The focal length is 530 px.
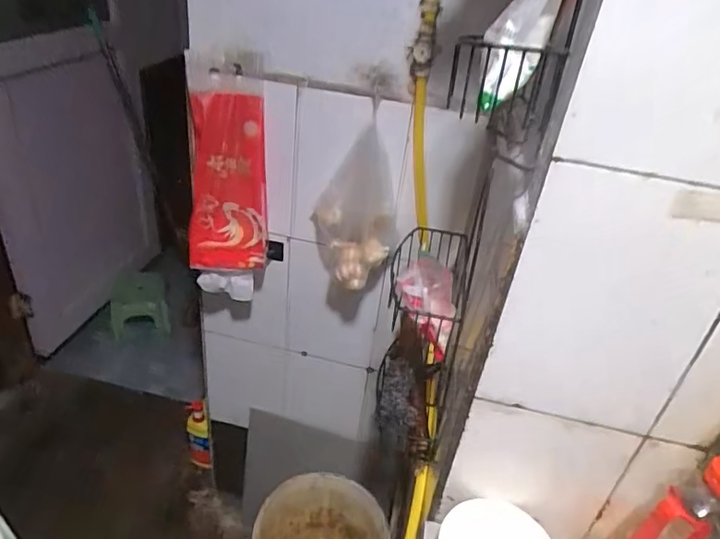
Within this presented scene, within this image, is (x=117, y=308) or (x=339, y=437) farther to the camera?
(x=117, y=308)

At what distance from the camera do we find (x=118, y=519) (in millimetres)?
1497

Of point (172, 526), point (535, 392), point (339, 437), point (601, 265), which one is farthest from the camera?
point (172, 526)

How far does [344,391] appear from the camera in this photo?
4.004ft

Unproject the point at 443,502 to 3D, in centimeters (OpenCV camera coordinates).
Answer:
(11.6, 32.3, 73.0)

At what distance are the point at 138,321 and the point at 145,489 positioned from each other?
2.251ft

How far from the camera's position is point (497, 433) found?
2.143 feet

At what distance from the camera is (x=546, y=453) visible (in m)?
0.66

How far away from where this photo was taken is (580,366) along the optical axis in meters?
0.59

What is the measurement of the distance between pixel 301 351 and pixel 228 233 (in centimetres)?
35.8

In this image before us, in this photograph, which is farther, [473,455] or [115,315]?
[115,315]

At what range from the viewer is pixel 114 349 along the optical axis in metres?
2.02

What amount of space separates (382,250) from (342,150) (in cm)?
25.9

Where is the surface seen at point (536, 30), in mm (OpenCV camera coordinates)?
(183, -248, 547)

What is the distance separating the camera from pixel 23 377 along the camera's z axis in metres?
1.69

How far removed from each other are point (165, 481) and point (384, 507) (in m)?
0.69

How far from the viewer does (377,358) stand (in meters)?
1.15

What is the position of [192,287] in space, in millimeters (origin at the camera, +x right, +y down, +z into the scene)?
(-639, 69, 2011)

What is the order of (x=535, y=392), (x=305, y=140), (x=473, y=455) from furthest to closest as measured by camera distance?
(x=305, y=140) → (x=473, y=455) → (x=535, y=392)

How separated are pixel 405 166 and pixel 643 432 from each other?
705 millimetres

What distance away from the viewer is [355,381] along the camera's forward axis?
1.20 metres

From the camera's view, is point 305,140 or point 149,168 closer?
point 305,140

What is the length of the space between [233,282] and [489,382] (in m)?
0.57
